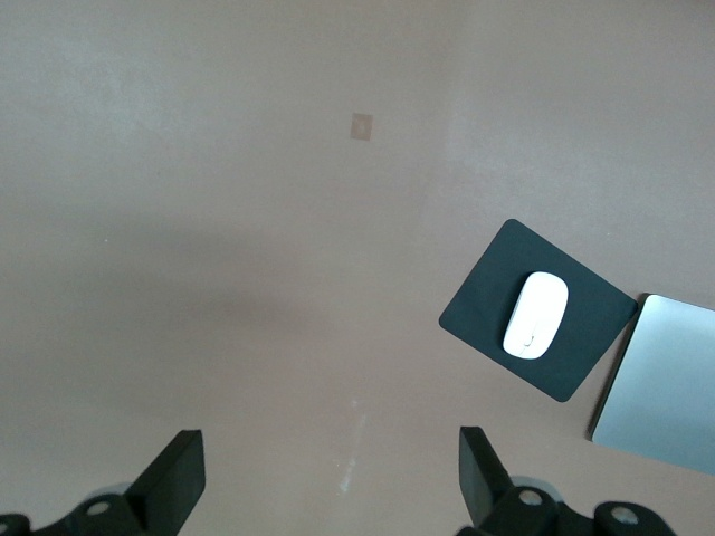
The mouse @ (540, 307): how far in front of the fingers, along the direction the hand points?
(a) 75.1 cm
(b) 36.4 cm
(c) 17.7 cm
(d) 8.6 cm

b

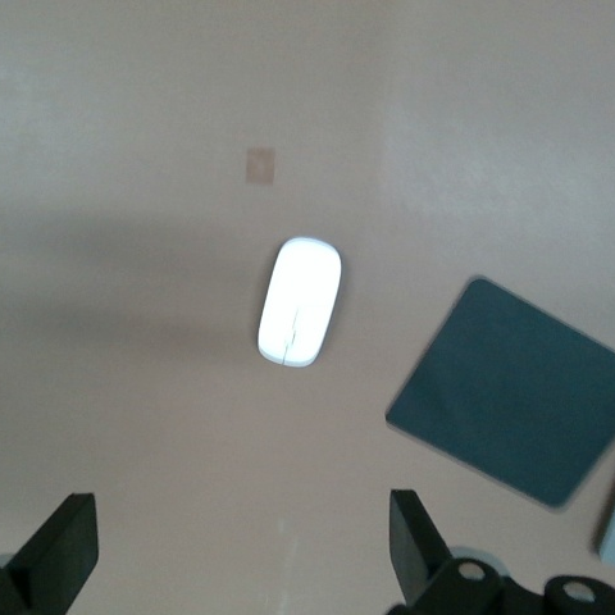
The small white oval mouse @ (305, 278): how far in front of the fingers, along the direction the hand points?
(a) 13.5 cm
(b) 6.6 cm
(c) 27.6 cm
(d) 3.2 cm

c

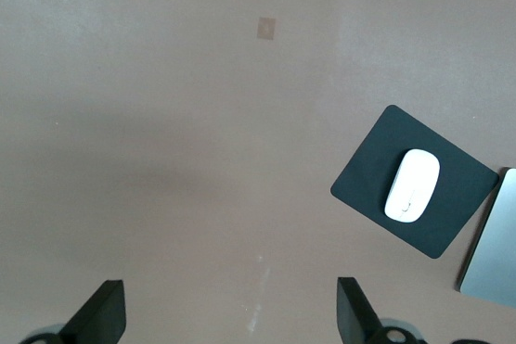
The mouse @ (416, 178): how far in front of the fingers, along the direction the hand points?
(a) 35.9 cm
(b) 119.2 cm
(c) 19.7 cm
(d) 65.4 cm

a

